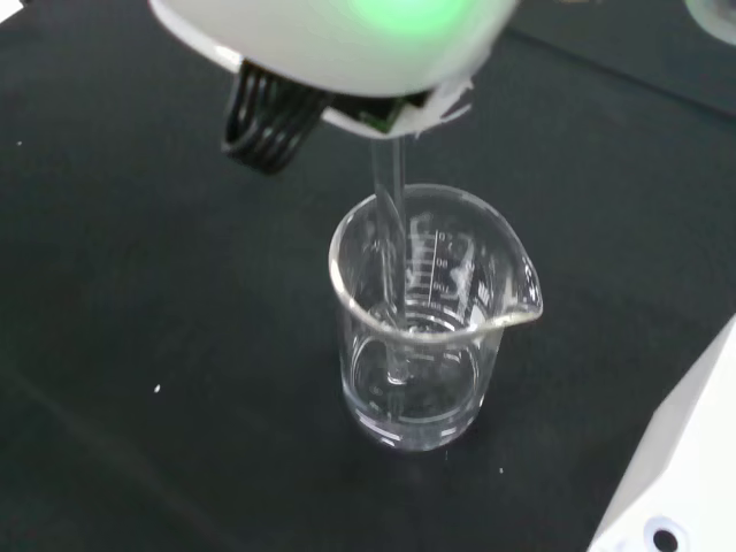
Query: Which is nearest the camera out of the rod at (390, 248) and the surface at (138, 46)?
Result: the rod at (390, 248)
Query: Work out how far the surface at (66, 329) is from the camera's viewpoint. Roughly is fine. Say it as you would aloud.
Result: thirty-four centimetres
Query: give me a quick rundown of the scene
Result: A clear beaker with a pouring spout and white markings stands on a dark surface, with a clear rod reaching down into it. A white housing with a green glow and some black cables is above it. Part of a white object with a dark round hole shows at the lower right, and there are a few small white specks on the surface.
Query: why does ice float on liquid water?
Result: Water expands as it freezes, so ice is less dense than the liquid.
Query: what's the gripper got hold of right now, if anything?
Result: It seems to have a clear, glass-like rod, which hangs down from under the white housing.
